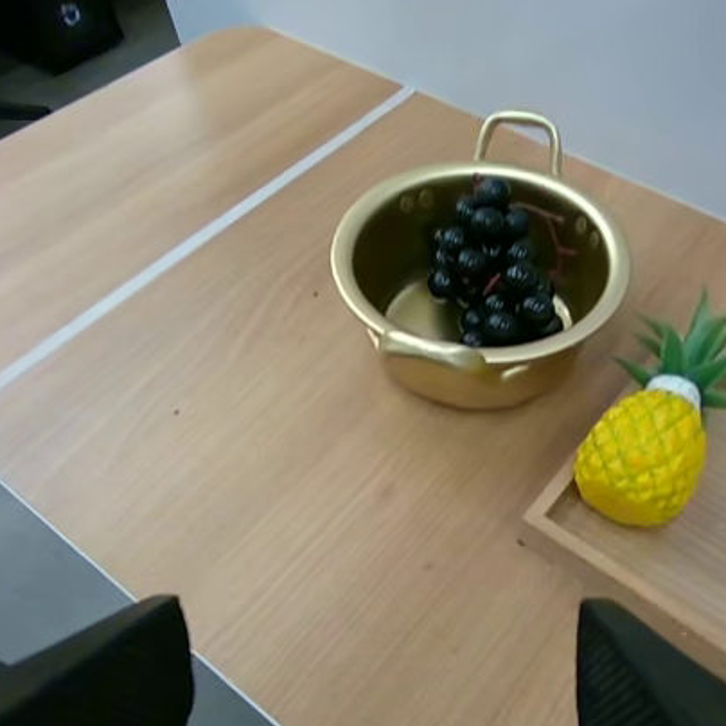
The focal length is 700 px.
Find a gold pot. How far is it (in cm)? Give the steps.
Pixel: (381, 252)
Edges: (422, 168), (554, 384)
Size in the image = sqrt((554 - 422)^2 + (384 - 168)^2) = 253 px
Real size: about 15.8 cm
Depth = focal length * real size / size in the image = 700 * 15.8 / 253 = 43.7 cm
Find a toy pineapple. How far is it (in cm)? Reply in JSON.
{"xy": [638, 468], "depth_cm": 31.8}
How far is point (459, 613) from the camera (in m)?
0.34
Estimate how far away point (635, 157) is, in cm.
52.7
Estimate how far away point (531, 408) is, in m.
0.42
